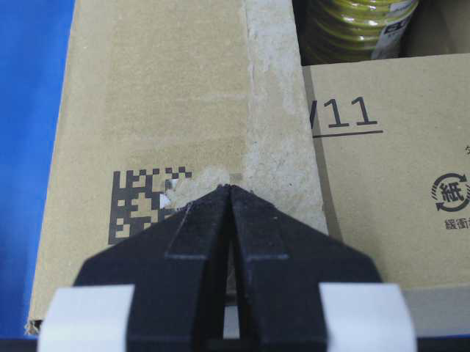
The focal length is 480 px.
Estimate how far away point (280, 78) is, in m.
0.188
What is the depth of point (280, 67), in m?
0.190
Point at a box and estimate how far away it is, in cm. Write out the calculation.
Location: (185, 100)
Edge pixels: (53, 160), (314, 160)
Size in the image = 314 − 53 = 261 px
Physical size ≈ 9.5 cm
Depth = focal length × physical size / size in the image = 480 × 9.5 / 261 = 17.5 cm
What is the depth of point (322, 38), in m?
0.309
